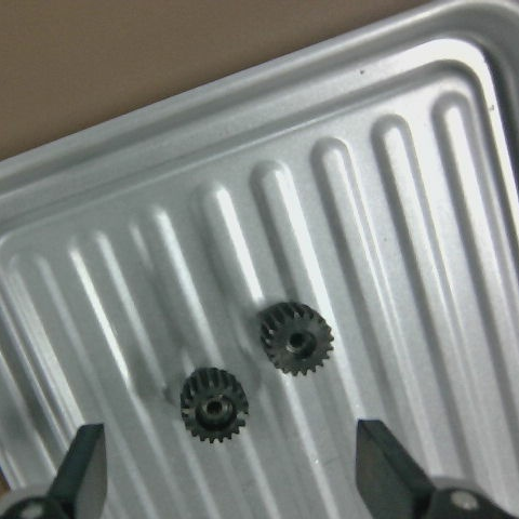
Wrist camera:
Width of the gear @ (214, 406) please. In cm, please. 2.2 cm.
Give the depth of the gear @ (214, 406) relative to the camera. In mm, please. 166 mm.
